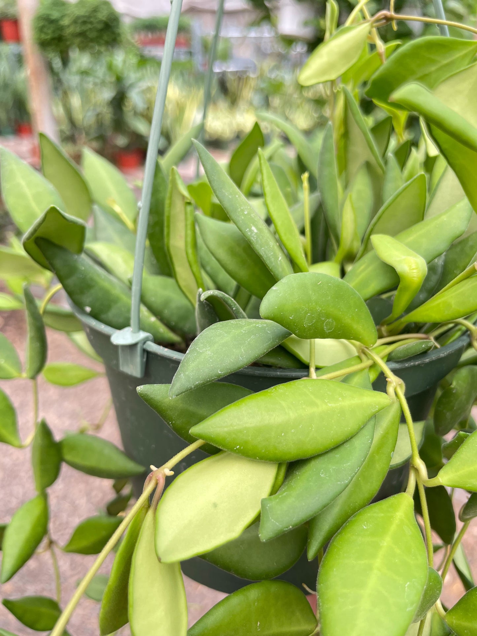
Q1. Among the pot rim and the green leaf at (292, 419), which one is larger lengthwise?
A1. pot rim

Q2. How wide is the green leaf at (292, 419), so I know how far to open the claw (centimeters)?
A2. 3.2

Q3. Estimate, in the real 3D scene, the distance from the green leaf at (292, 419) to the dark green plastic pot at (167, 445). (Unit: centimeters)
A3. 13.4

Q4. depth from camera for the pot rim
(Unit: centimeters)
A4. 36.2

